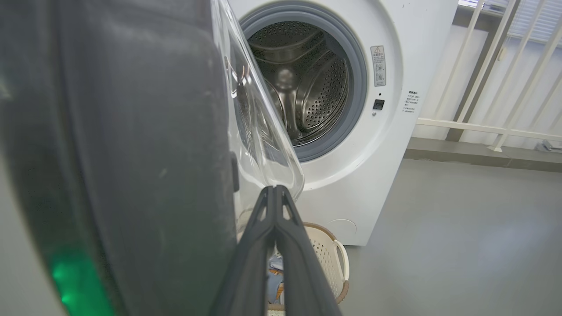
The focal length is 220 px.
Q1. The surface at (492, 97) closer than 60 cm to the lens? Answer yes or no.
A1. No

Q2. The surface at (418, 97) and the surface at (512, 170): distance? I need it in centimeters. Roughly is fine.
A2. 147 cm

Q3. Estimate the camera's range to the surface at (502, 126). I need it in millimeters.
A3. 1341 mm

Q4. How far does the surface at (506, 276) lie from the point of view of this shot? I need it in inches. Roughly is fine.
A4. 24 in

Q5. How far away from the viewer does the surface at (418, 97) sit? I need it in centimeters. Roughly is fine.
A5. 45 cm

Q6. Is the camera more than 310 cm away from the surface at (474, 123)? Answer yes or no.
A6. No

